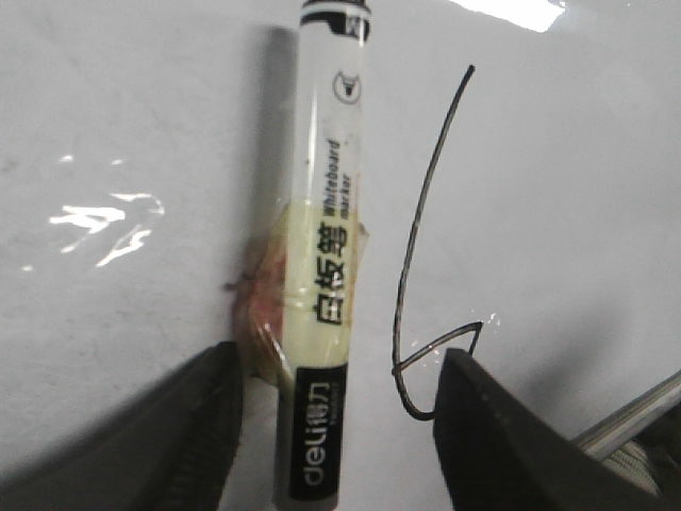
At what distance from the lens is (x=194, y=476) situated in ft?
0.271

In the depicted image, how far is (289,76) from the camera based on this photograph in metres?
0.125

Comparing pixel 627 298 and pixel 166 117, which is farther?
pixel 627 298

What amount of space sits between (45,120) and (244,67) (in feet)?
0.139

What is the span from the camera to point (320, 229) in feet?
0.358

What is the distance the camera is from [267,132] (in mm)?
124

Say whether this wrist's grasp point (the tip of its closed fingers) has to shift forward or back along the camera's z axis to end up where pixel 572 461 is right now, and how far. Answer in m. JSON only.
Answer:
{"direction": "back", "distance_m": 0.043}

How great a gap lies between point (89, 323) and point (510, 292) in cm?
15.1

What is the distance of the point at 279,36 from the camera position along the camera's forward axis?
12.2cm

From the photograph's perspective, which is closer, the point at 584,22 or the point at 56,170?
the point at 56,170

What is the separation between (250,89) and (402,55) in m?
0.051

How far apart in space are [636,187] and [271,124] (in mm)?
219

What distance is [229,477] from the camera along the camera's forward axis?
130 millimetres

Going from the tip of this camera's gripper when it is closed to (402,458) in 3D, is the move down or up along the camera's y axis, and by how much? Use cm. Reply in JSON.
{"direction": "down", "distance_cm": 4.0}

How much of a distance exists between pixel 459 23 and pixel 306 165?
0.279 feet

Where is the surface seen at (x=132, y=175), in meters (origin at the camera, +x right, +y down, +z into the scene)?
(-0.042, -0.012, 0.106)

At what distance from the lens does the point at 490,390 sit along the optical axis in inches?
3.69

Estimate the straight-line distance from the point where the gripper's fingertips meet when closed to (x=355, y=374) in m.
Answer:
0.038

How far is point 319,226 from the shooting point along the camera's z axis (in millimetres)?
109

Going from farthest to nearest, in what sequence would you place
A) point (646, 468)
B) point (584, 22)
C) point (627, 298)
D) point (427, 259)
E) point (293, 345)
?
point (646, 468)
point (627, 298)
point (584, 22)
point (427, 259)
point (293, 345)

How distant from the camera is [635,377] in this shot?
305 mm

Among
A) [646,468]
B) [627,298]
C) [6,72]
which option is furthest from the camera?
[646,468]

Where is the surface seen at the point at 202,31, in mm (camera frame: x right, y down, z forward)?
(-29, -42, 111)

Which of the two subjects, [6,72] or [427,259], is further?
[427,259]

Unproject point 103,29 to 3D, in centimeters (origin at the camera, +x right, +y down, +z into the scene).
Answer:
(-4.4, -3.8, 9.9)

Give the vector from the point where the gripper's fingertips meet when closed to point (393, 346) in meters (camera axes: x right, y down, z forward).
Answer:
(0.017, 0.002, 0.047)

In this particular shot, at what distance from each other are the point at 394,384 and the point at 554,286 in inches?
3.90
